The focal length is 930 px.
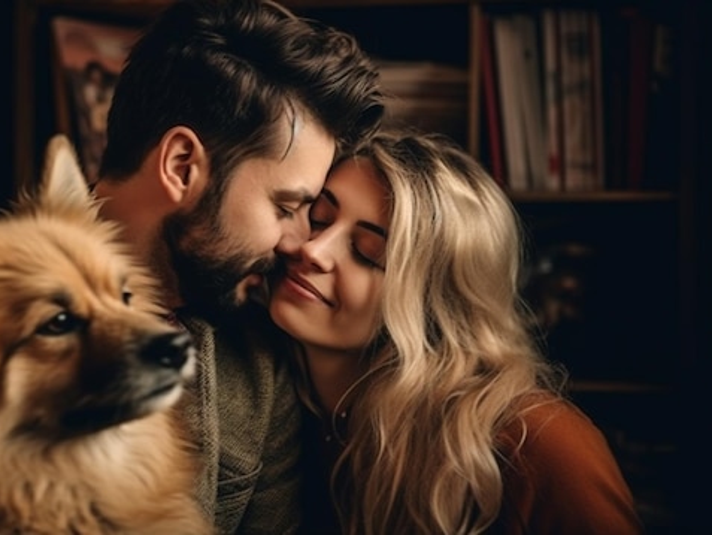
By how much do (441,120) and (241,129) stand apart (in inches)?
41.3

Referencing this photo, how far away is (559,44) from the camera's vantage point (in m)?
2.61

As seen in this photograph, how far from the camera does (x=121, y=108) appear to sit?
1889mm

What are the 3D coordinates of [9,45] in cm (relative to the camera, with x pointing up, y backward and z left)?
(68, -281, 107)

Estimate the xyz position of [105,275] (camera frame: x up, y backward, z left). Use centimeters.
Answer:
(-1, -134, 37)

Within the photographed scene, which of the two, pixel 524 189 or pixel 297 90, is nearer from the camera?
pixel 297 90

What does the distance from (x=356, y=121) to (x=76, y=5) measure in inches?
46.4

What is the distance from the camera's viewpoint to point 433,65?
2705 millimetres

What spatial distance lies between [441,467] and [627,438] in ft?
4.23

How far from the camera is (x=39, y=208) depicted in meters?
1.37

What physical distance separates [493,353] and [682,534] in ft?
3.12

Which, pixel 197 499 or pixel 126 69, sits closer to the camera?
pixel 197 499

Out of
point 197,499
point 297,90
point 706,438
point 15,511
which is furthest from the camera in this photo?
point 706,438

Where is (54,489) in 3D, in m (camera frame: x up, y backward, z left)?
(-0.30, -1.25, 0.41)

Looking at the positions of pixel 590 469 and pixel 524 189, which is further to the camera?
pixel 524 189

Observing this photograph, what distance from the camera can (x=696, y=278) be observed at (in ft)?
8.13

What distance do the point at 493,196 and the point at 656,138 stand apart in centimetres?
93

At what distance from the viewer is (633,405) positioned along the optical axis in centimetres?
277

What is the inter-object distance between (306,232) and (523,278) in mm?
1069

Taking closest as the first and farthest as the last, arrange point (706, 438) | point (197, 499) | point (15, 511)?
point (15, 511), point (197, 499), point (706, 438)

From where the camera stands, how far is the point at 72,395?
123cm

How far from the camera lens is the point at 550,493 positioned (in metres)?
1.58

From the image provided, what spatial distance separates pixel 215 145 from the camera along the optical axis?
1.78 meters
